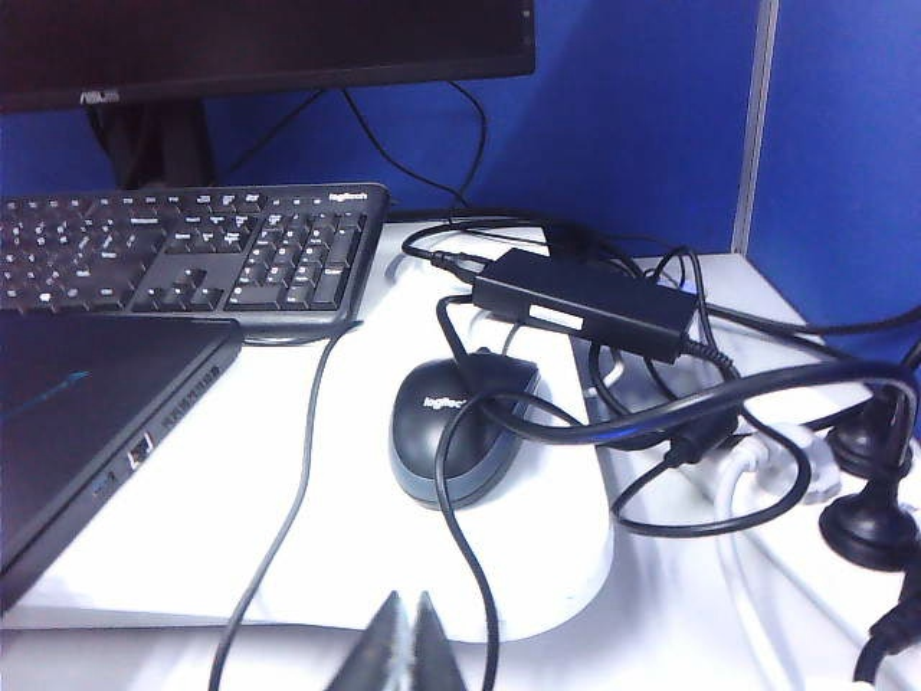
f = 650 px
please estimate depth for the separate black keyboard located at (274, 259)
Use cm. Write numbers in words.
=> forty-five centimetres
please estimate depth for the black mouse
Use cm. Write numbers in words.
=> twenty-eight centimetres
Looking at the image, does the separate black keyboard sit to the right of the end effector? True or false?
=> false
